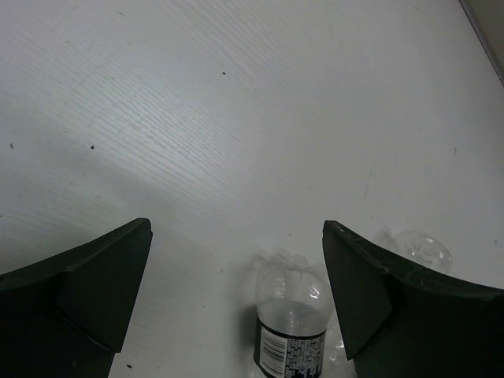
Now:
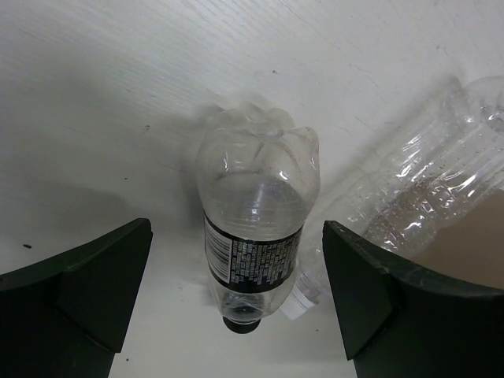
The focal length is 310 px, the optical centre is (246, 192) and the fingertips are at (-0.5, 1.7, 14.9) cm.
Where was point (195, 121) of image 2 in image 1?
[248, 266]
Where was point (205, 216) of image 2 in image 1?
[262, 326]
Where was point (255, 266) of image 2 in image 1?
[303, 359]
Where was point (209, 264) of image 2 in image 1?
[262, 368]
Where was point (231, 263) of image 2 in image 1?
[286, 359]
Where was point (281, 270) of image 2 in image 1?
[317, 364]
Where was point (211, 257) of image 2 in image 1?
[265, 360]
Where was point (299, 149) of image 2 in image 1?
[316, 277]
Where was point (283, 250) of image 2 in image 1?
[319, 345]
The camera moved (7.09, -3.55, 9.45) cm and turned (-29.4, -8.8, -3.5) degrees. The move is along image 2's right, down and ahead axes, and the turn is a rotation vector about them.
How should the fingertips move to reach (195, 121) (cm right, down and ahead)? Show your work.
In image 1: (248, 266)
Lens distortion: small
Corrected for the turn = (248, 266) rotated by (29.4, 8.8, 3.5) degrees = (298, 104)
Shift in x = 298 - 195 = 103 px
Pixels from centre = 298 - 246 = 52 px
Depth = (focal length · move right - pixels from centre · move ahead) / shift = (310 · 7.09 - 52 · 9.45) / 103 = (2197.9 - 491.4) / 103 = 1706.5 / 103 = 16.6 cm
Right of the camera = (x - centre x) · depth / focal length = (195 - 246) · 16.6 / 310 = -2.7 cm
Down from the camera = (y - centre y) · depth / focal length = (121 - 192) · 16.6 / 310 = -3.8 cm
Offset = (right, down, depth) - fingertips = (-2.7, -3.8, 16.6) - (-0.5, 1.7, 14.9) = (-2.2, -5.5, 1.7) cm
Between the fingers? no
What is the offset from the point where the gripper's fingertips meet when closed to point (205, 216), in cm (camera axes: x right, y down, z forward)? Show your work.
In image 1: (262, 326)
Lens distortion: small
Corrected for the turn = (262, 326) rotated by (29.4, 8.8, 3.5) degrees = (305, 162)
Shift in x = 305 - 205 = 100 px
Pixels from centre = 305 - 246 = 59 px
Depth = (focal length · move right - pixels from centre · move ahead) / shift = (310 · 7.09 - 59 · 9.45) / 100 = (2197.9 - 557.55) / 100 = 1640.35 / 100 = 16.4 cm
Right of the camera = (x - centre x) · depth / focal length = (205 - 246) · 16.4 / 310 = -2.2 cm
Down from the camera = (y - centre y) · depth / focal length = (216 - 192) · 16.4 / 310 = 1.3 cm
Offset = (right, down, depth) - fingertips = (-2.2, 1.3, 16.4) - (-0.5, 1.7, 14.9) = (-1.7, -0.4, 1.5) cm
Between the fingers? maybe
